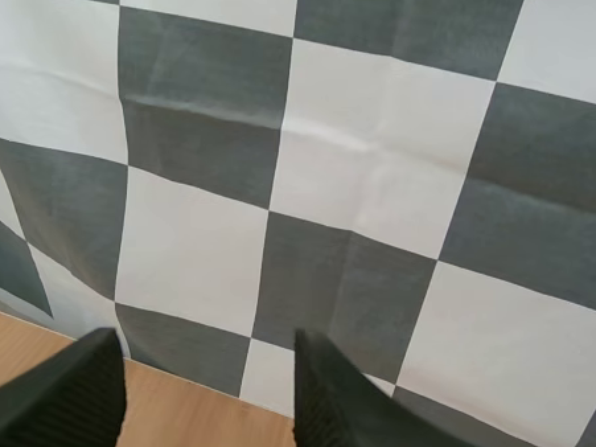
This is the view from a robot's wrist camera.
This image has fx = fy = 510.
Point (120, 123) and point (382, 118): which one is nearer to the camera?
point (382, 118)
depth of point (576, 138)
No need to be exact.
36 cm
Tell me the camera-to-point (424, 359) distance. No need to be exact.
49 cm
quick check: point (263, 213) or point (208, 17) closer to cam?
point (208, 17)
